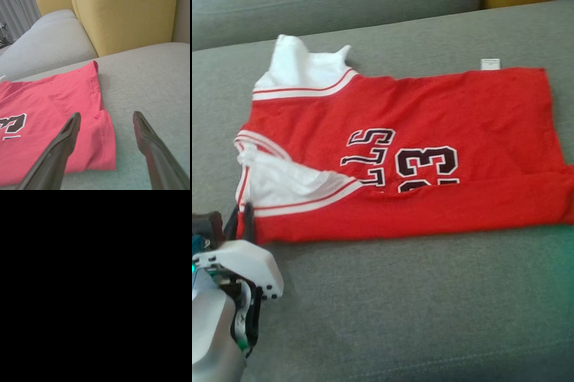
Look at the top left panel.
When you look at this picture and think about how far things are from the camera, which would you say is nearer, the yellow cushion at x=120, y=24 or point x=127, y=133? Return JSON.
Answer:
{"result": "point x=127, y=133"}
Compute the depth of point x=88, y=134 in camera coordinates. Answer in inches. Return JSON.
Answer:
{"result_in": 6.2}
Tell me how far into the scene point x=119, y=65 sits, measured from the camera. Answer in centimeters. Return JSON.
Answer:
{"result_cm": 33.2}
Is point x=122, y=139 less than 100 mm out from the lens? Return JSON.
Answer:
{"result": false}
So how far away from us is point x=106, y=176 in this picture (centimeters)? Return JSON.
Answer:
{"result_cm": 14.3}
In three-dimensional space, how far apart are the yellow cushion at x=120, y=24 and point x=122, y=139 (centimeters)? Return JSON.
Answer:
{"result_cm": 43.5}
